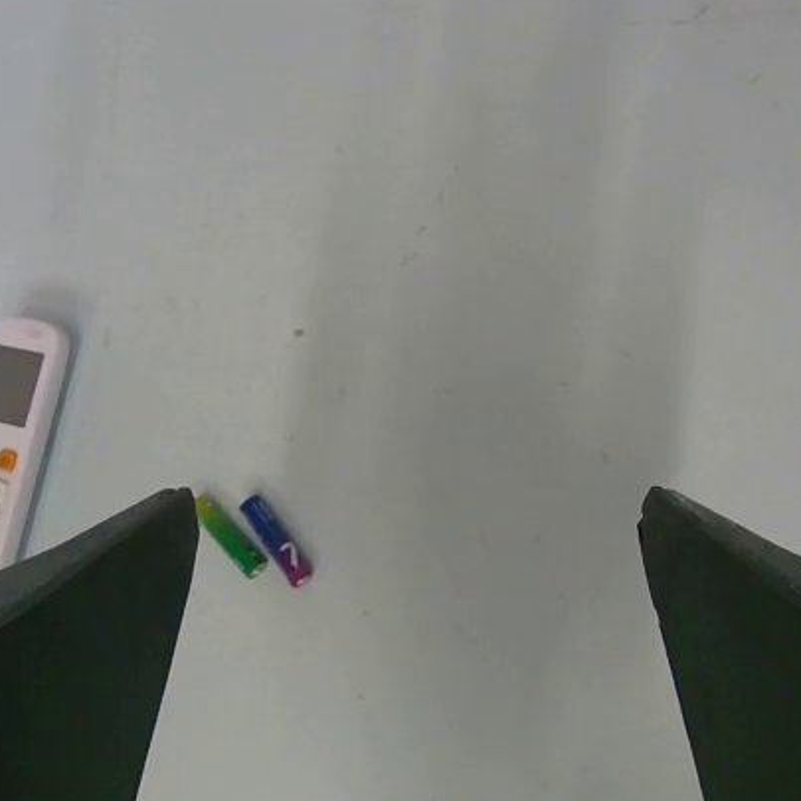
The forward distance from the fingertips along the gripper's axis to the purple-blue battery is 90 millimetres.
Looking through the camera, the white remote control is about 361 millimetres away.
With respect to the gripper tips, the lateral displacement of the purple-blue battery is 65 millimetres to the left.
